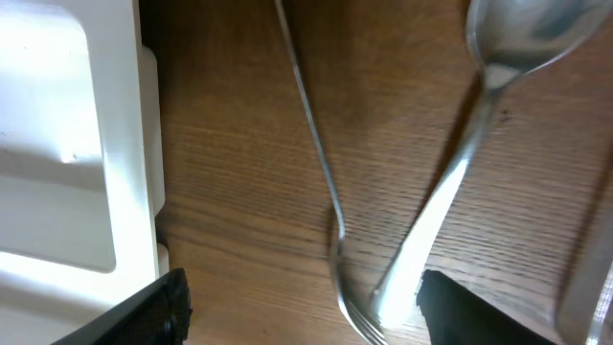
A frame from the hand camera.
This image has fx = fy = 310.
What depth would a depth sensor at the camera report for the spoon at (524, 33)? Roughly is fine. Use a full sentence. The estimated depth of the spoon at (524, 33) from the camera is 5 inches.
If you want to line up with the spoon at (524, 33), is it a left or a right move? Use a full sentence. To center on the spoon at (524, 33), the arm must translate right.
Report the spoon at (524, 33)'s offset above or below the gripper's aim line in the end effector's frame. Roughly is fine. Use a full sentence. The vertical component of the spoon at (524, 33)'s offset from the gripper axis, in the wrist image, is 3 inches up.
